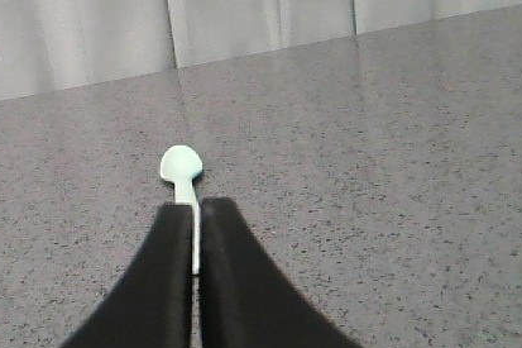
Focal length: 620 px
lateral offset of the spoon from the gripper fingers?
Left by 2 mm.
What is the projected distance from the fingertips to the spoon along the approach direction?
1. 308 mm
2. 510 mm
1. 308 mm
